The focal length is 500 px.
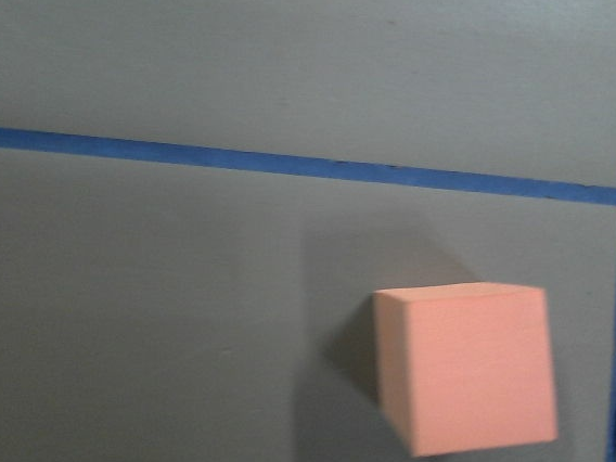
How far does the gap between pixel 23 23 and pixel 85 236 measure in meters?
0.111

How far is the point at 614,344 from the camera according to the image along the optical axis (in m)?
0.271

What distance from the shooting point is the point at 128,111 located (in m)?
0.255

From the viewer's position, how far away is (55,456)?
0.244 meters

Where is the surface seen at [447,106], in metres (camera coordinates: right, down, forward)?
(0.075, -0.066, 0.269)

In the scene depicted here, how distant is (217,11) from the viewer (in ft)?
0.856

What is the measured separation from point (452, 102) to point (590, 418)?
185 mm

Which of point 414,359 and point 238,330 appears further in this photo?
point 238,330

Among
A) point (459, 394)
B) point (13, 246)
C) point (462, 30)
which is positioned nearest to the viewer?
point (459, 394)

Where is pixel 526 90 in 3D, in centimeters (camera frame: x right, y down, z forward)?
(11.9, -7.7, 27.3)

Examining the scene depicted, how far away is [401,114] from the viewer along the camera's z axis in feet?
0.875

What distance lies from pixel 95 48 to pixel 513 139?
0.222m

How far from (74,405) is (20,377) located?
0.029 m

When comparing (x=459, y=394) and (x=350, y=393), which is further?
(x=350, y=393)

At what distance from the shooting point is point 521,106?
0.894 ft

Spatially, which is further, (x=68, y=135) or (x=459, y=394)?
(x=68, y=135)

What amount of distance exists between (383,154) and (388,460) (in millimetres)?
158

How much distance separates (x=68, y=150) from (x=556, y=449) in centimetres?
29.6

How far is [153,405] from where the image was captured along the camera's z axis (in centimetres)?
24.9

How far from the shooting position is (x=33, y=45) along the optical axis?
252mm

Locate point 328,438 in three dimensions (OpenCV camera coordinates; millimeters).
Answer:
(10, 105, 255)

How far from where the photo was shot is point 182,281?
253 mm

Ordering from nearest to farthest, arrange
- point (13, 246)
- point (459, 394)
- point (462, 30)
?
point (459, 394), point (13, 246), point (462, 30)
